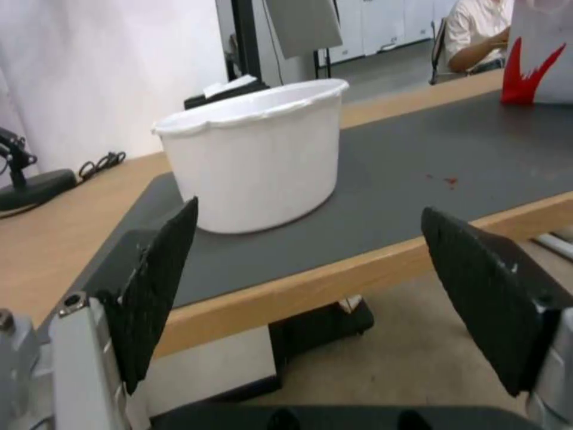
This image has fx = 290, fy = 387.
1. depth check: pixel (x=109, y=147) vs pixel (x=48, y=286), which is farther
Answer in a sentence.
Comparing pixel (x=48, y=286) and pixel (x=109, y=147), the more distant object is pixel (x=109, y=147).
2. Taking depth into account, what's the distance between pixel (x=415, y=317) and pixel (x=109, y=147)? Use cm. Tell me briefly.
The estimated distance from pixel (x=109, y=147) to pixel (x=415, y=317) is 127.9 centimetres.
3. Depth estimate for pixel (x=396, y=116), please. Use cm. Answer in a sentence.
Seen from the camera, pixel (x=396, y=116) lies at a depth of 63.8 centimetres.
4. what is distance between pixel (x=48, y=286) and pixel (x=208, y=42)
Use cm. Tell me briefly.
Pixel (x=48, y=286) and pixel (x=208, y=42) are 63.4 centimetres apart.
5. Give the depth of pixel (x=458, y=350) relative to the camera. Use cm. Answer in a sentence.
In this image, the depth of pixel (x=458, y=350) is roughly 113.4 centimetres.
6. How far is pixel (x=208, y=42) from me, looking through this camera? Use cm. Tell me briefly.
The camera is separated from pixel (x=208, y=42) by 78.3 centimetres.
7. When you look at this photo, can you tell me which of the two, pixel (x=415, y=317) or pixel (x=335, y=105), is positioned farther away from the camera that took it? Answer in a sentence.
When pixel (x=415, y=317) and pixel (x=335, y=105) are compared by camera distance, the farther is pixel (x=415, y=317).
